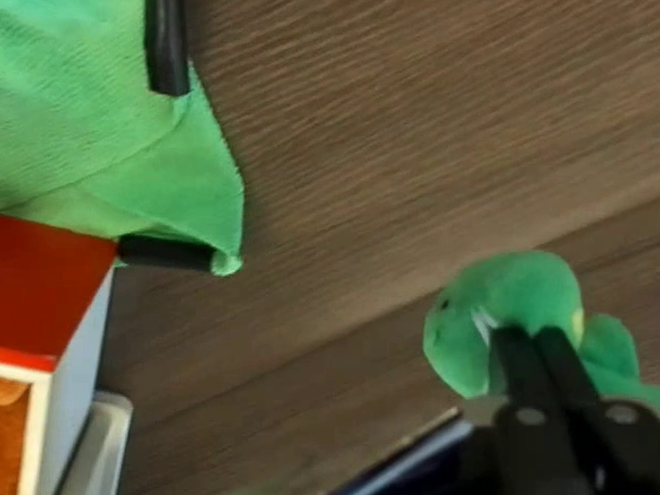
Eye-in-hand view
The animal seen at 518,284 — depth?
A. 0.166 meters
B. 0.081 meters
A
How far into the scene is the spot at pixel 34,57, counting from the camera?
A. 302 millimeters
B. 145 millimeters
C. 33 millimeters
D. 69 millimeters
A
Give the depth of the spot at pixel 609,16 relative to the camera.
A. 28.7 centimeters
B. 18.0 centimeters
A
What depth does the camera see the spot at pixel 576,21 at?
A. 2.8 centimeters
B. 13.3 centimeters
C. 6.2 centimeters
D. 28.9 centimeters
D
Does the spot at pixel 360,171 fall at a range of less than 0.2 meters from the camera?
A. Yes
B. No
B
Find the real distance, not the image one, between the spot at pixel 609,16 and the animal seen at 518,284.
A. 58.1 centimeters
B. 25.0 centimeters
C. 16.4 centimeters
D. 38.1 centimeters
C
